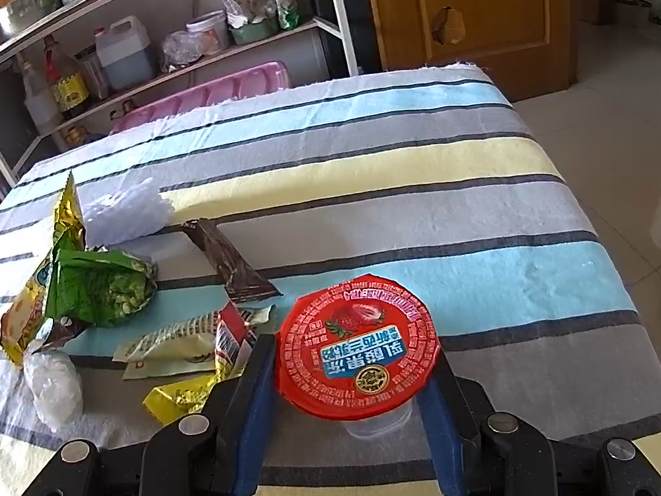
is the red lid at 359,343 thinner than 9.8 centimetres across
Yes.

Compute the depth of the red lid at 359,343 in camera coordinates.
4.3 inches from the camera.

